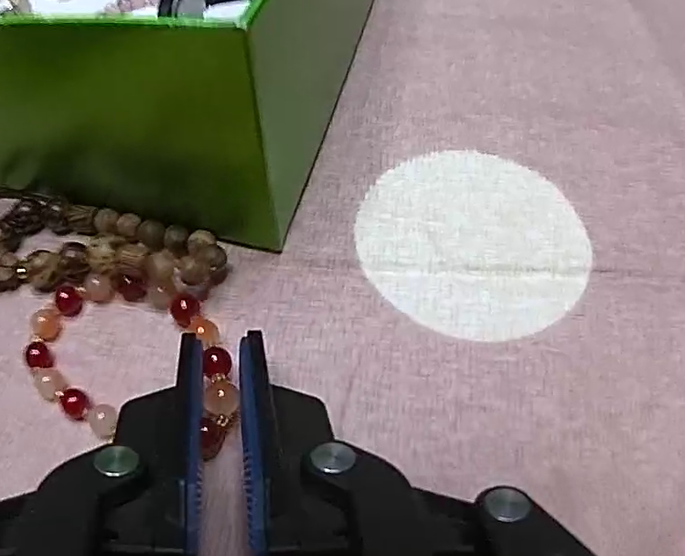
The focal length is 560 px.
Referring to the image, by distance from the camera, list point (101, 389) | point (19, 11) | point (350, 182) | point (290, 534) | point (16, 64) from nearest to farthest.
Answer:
point (290, 534), point (16, 64), point (101, 389), point (350, 182), point (19, 11)

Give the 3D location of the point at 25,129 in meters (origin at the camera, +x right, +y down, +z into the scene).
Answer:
(-0.088, -0.041, 0.136)

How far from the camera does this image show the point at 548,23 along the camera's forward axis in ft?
0.742

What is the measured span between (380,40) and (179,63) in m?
0.131

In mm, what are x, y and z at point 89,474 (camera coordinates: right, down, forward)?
(-34, 29, 71)

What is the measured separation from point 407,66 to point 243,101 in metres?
0.114

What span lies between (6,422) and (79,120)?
0.274 ft

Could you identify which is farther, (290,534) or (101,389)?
(101,389)

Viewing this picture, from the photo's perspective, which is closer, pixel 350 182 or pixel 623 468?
pixel 623 468

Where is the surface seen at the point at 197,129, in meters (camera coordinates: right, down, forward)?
(-0.033, -0.034, 0.121)

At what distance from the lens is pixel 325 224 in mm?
165

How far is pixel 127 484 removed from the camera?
72 millimetres

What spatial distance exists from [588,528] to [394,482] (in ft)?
0.240

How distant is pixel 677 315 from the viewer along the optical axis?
5.79 inches

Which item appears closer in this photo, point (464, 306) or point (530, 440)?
point (530, 440)

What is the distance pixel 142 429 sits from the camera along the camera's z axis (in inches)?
3.41

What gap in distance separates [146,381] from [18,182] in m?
0.085

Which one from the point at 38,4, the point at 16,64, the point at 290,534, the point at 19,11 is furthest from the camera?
the point at 38,4

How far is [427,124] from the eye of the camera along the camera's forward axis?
188 mm

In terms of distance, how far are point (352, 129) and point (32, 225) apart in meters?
0.111

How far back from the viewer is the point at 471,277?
15.5cm

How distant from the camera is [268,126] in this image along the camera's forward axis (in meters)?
0.121

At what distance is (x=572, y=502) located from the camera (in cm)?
12.0
